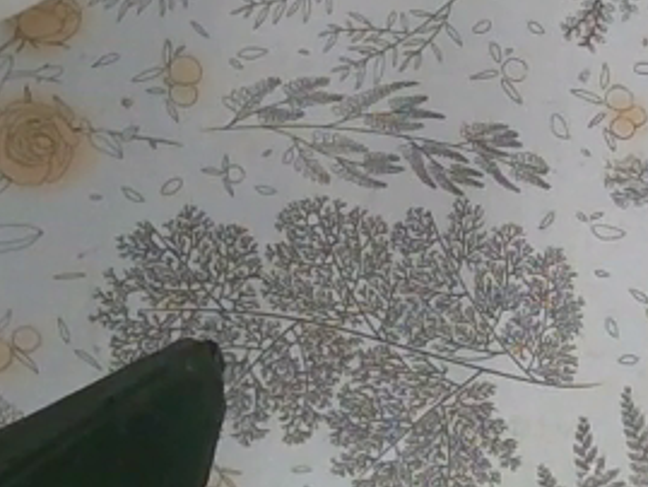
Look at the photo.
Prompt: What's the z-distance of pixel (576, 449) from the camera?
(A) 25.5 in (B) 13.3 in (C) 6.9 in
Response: B

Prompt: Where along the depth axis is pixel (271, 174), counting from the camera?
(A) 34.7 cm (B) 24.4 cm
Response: A

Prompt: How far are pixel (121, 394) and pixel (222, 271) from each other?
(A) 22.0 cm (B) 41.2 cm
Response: A

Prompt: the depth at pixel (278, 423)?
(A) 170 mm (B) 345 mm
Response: B

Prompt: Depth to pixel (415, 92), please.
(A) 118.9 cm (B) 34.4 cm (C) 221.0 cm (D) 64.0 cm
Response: B

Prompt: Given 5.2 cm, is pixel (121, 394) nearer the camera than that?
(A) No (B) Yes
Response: A

